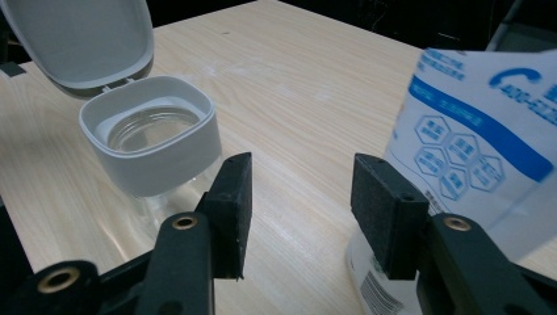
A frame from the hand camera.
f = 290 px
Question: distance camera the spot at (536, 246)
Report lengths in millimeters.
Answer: 93

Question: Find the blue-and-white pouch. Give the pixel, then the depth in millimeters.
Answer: (474, 150), 101 mm

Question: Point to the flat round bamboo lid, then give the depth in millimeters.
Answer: flat round bamboo lid not visible

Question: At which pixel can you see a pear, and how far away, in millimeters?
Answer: not in this picture

